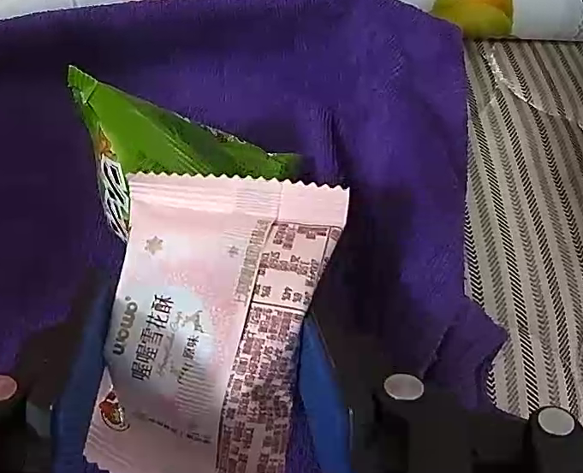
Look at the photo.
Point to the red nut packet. This image doesn't seem to have a red nut packet in it.
